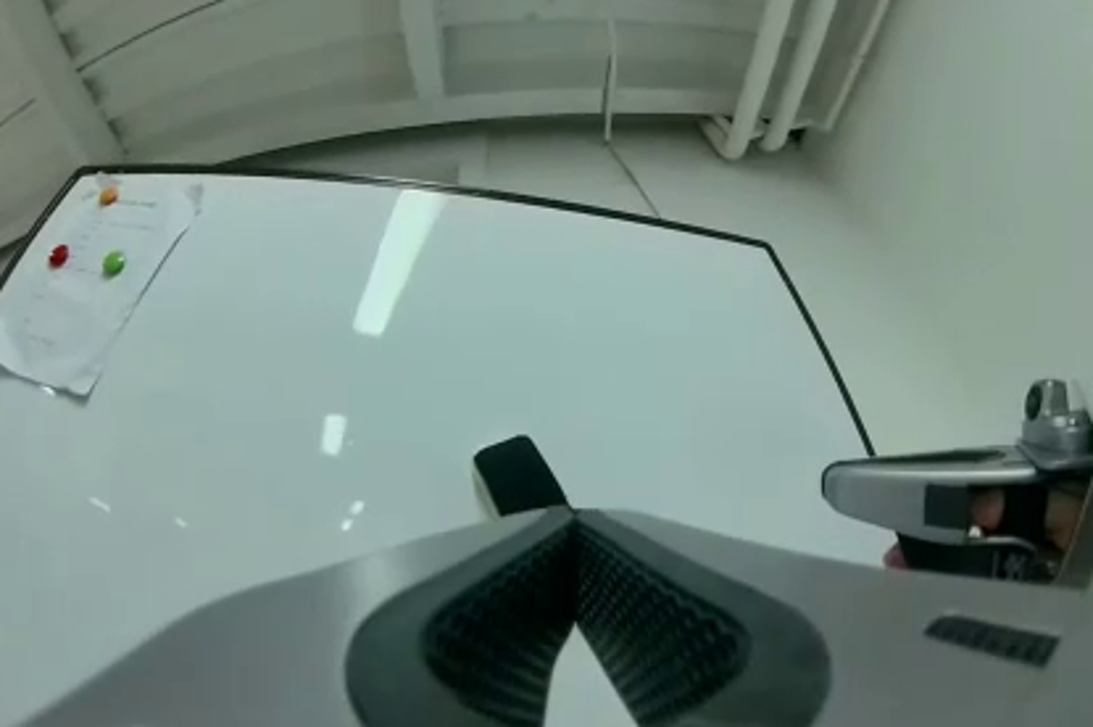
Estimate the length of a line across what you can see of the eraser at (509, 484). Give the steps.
Physical size ≈ 5.3 cm
Edges: (489, 496), (547, 464)
Apparent size = sqrt((547 - 489)^2 + (496 - 464)^2) = 66 px
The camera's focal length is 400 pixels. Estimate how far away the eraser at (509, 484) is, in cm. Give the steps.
Depth = focal length * physical size / apparent size = 400 * 5.3 / 66 = 32.1 cm
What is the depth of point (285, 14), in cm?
108.8
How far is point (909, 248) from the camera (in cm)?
120.6
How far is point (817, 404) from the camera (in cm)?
52.9
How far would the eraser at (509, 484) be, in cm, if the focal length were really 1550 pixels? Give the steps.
Depth = focal length * physical size / apparent size = 1550 * 5.3 / 66 = 124.5 cm
